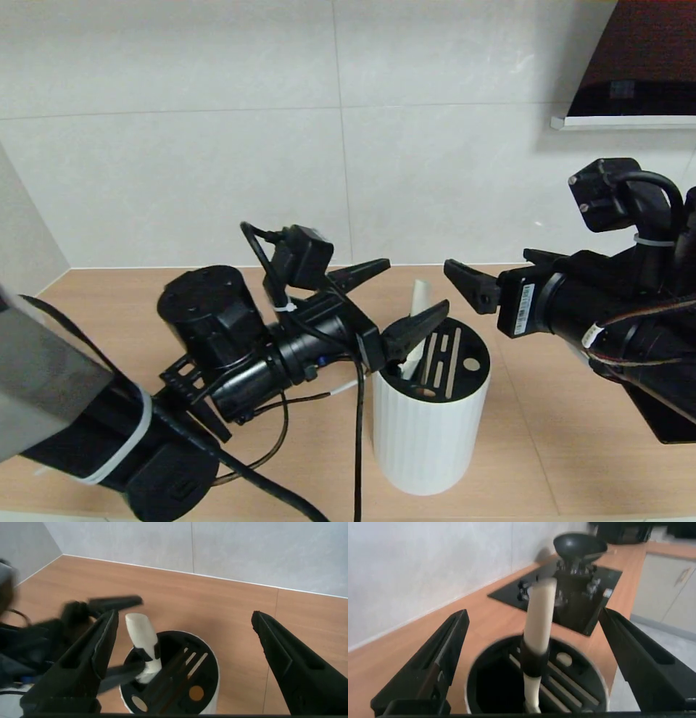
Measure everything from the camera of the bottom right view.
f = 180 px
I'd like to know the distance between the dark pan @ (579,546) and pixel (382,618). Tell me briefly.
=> About 0.855 metres.
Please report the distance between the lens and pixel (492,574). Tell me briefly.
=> Approximately 0.810 metres.
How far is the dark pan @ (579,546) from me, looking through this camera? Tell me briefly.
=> Depth: 0.876 metres.
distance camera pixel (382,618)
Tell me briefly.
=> Somewhere near 0.472 metres.
